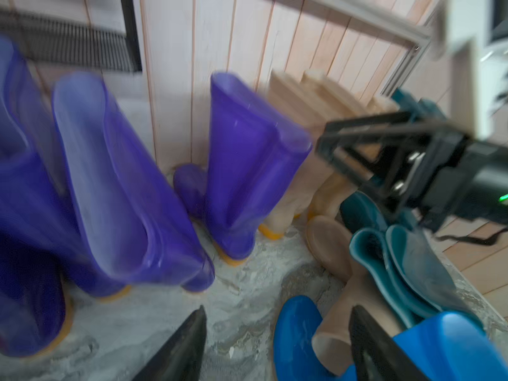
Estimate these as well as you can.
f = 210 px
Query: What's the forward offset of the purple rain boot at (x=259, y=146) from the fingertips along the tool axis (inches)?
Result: The forward distance from the fingertips along the gripper's axis to the purple rain boot at (x=259, y=146) is 6.3 in.
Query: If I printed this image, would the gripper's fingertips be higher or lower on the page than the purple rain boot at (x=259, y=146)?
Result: In the image, the gripper's fingertips appear lower than the purple rain boot at (x=259, y=146).
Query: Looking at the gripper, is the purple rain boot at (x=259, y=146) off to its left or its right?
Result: The purple rain boot at (x=259, y=146) lies to the gripper's left.
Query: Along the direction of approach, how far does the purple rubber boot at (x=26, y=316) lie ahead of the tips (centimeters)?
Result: The fingertips would draw even with the purple rubber boot at (x=26, y=316) after a forward move of 6.6 cm.
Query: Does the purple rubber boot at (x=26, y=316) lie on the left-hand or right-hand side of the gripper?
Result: To bring the tool in line with the purple rubber boot at (x=26, y=316), nudge it left.
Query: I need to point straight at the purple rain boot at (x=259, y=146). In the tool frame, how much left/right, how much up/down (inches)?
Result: To center the purple rain boot at (x=259, y=146) on the tool axis, the gripper moves 0.8 in left and 1.2 in up.
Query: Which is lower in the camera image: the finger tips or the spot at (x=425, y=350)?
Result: In the camera image, the spot at (x=425, y=350) appears lower than the finger tips.
